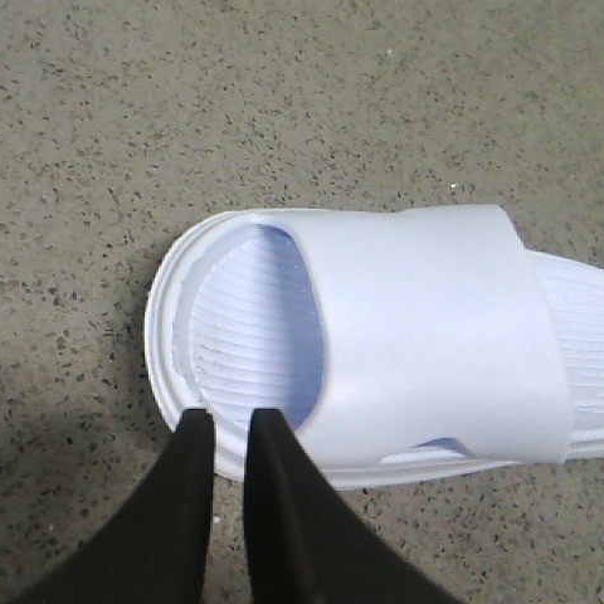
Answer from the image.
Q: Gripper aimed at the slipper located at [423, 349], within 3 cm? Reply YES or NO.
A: NO
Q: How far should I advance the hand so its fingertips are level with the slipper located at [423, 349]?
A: 67 mm
